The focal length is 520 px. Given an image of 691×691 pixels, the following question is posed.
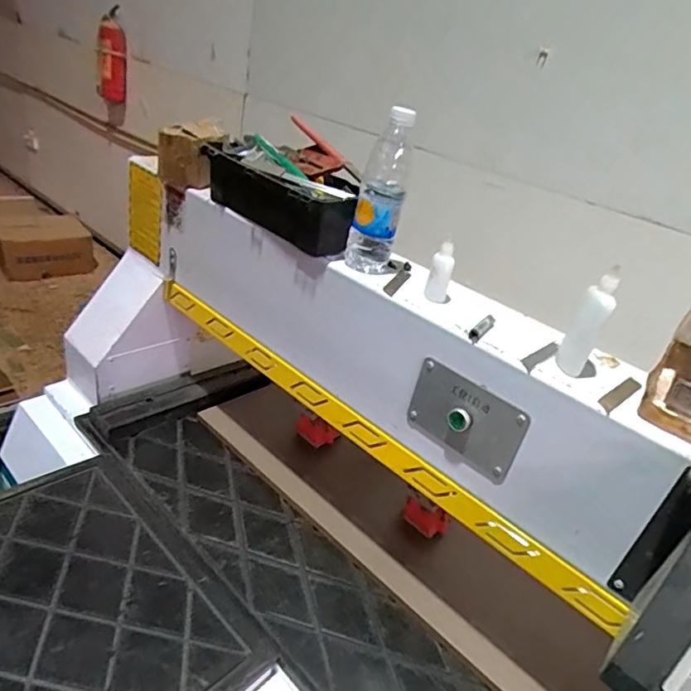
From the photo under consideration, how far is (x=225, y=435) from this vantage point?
1.05 m

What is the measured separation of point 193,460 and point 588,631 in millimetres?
711

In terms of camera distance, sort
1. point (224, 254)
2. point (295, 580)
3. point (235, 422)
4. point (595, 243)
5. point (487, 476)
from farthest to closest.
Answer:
point (595, 243), point (235, 422), point (224, 254), point (295, 580), point (487, 476)

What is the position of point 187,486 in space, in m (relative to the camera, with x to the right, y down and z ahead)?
(-0.282, 0.253, 0.930)

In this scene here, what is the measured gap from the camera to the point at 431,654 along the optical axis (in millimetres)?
754

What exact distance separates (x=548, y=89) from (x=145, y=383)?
1.60 metres

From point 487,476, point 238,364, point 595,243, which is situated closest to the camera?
point 487,476

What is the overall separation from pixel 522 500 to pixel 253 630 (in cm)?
42.5

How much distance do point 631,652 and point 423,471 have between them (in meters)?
0.31

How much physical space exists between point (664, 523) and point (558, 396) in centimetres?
15.6

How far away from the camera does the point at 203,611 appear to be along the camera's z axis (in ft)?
2.45

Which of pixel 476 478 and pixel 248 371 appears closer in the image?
pixel 476 478

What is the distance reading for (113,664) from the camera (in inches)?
26.06

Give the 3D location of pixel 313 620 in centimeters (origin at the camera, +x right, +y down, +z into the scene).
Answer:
(-4.7, 40.3, 76.3)

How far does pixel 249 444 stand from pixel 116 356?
0.32m

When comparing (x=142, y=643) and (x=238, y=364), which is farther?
(x=238, y=364)

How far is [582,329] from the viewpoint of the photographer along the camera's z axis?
56.8cm

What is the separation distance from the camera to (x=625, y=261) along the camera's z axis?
5.772 feet

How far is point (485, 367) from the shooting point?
613mm

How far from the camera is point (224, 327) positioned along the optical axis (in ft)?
3.15

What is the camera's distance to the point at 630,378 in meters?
0.61

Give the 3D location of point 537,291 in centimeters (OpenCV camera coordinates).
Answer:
(74.2, -21.0, 201.2)

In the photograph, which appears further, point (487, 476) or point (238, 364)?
point (238, 364)
